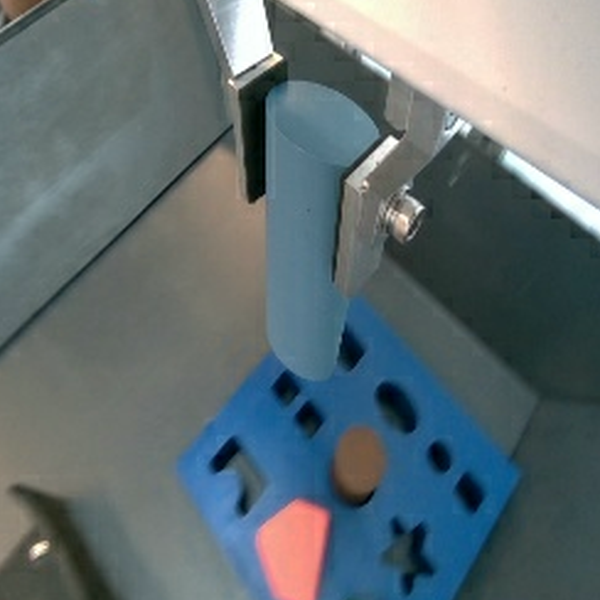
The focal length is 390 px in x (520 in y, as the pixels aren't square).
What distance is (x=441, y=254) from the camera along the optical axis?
1.455 ft

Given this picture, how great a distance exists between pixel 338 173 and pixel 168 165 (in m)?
0.474

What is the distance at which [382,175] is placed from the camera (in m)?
0.110

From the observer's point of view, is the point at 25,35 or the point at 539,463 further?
the point at 25,35

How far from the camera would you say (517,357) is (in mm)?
430

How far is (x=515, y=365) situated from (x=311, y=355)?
1.162 feet

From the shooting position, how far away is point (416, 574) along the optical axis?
0.337m

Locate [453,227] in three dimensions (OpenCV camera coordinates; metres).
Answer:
(0.167, -0.059, 0.421)

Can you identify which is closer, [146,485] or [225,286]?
[146,485]

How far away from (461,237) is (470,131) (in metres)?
0.086

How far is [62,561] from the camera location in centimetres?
32.4

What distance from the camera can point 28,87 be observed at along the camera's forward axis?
1.469 ft

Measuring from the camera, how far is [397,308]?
474 mm

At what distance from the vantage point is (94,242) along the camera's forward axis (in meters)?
0.493

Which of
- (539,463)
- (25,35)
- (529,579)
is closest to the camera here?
(529,579)

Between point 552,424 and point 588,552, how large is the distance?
0.106 metres

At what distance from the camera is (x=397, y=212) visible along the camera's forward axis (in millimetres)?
110

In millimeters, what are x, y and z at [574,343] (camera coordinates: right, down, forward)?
(267, 31, 379)

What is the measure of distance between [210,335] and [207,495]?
0.154m

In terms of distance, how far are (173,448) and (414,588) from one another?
0.847 ft

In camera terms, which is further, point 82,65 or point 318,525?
point 82,65

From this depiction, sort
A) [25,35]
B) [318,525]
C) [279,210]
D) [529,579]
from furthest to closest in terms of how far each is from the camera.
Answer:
[25,35] → [529,579] → [318,525] → [279,210]

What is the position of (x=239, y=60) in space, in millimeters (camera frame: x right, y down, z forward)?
(-21, -62, 130)
